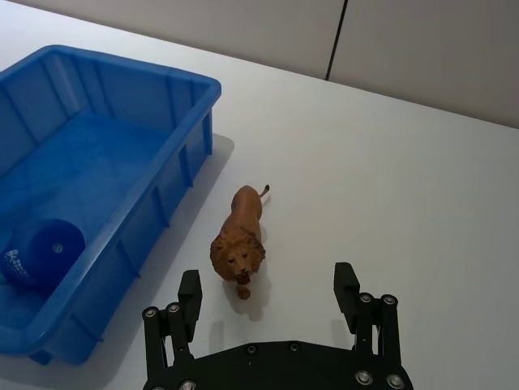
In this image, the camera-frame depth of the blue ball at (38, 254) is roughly 186 mm.
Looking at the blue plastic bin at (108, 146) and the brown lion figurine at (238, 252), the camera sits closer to the brown lion figurine.
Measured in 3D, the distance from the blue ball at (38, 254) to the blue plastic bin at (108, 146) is 154 mm.
